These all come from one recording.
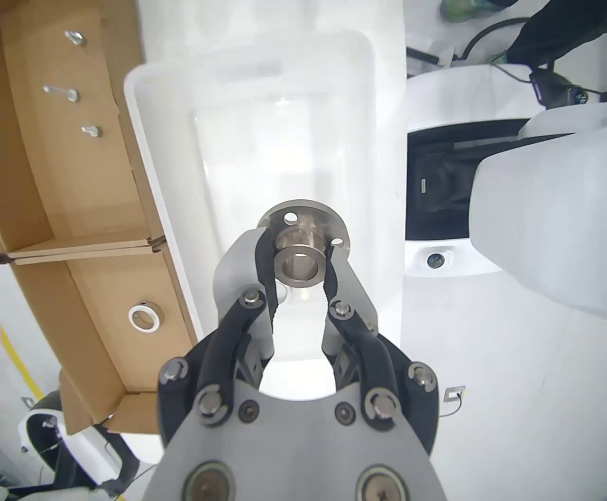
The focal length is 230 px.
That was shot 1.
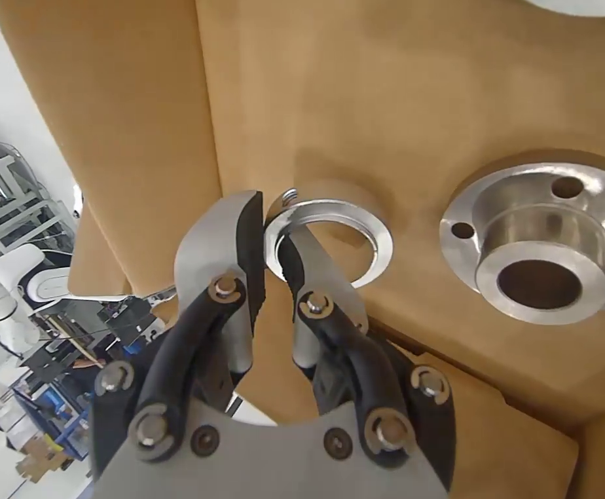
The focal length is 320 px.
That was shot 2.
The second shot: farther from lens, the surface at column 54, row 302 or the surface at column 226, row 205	The surface at column 54, row 302
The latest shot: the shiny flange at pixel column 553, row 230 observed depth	8.4 cm
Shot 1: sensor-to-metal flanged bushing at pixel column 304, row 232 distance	12.1 cm
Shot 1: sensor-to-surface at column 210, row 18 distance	22.7 cm
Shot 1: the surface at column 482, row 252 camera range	32.5 cm
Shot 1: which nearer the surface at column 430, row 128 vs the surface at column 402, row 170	The surface at column 402, row 170
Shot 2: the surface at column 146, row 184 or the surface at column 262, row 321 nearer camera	The surface at column 146, row 184
